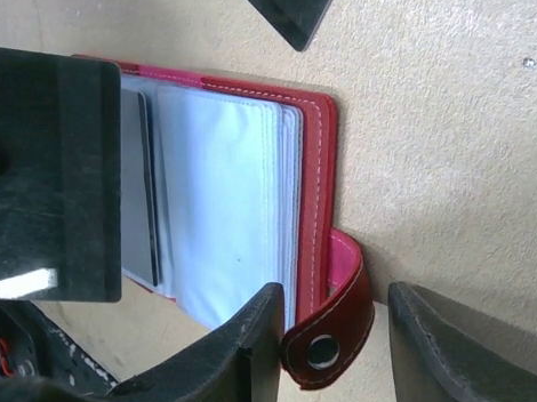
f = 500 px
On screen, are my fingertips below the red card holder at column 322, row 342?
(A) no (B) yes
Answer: A
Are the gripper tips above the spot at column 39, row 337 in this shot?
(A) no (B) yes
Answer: B
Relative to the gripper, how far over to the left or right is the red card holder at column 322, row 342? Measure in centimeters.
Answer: 0.3 centimetres to the left
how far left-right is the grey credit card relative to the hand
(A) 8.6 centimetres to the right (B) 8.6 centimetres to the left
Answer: B
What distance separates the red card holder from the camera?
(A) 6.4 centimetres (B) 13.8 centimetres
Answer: B
